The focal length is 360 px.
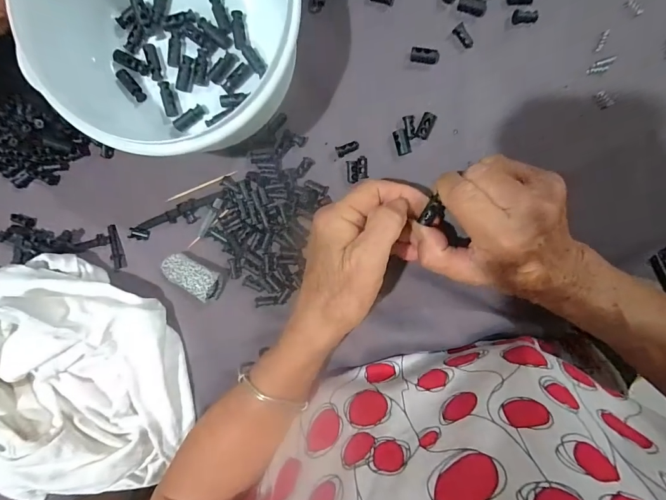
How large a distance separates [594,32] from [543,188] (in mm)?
141

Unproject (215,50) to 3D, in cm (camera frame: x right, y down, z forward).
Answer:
(-8.6, -14.6, 26.7)

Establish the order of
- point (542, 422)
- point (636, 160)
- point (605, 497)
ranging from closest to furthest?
point (605, 497), point (542, 422), point (636, 160)

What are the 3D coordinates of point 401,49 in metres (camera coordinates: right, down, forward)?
(0.050, -0.147, 0.268)

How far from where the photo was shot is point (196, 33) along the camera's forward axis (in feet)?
0.87

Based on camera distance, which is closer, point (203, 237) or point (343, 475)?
point (343, 475)

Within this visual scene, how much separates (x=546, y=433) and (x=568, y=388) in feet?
0.16

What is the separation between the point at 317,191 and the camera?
0.921 ft

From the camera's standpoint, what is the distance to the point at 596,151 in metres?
0.27

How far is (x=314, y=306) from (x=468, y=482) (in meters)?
0.12

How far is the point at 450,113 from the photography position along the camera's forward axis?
0.894 ft

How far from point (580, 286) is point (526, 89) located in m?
0.15

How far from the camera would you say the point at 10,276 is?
26.2 centimetres

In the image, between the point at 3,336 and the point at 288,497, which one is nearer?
the point at 288,497

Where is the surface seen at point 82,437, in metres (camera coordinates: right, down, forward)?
(-0.194, 0.145, 0.282)

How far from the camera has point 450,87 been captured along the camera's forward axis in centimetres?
27.0

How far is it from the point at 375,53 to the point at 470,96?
0.08 metres

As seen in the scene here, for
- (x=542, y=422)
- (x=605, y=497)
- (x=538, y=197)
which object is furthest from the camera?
(x=538, y=197)

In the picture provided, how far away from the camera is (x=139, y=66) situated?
10.60 inches

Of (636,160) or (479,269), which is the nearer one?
(479,269)

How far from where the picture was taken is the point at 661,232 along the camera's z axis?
10.97 inches

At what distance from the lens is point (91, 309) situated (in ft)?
0.86

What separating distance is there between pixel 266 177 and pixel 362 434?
0.19 meters
